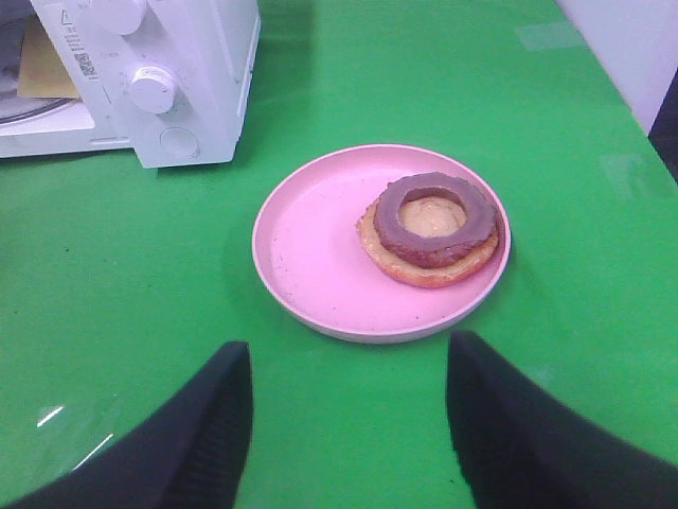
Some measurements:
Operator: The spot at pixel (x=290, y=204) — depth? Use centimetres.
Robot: about 49.0 centimetres
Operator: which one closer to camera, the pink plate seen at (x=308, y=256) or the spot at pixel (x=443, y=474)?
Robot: the spot at pixel (x=443, y=474)
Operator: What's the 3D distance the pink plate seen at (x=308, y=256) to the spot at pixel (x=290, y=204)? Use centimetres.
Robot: about 5.9 centimetres
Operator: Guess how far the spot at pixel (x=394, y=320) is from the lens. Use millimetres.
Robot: about 413 millimetres
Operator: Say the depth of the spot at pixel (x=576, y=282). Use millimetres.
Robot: about 433 millimetres
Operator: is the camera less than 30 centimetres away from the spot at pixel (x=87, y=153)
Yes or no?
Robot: no
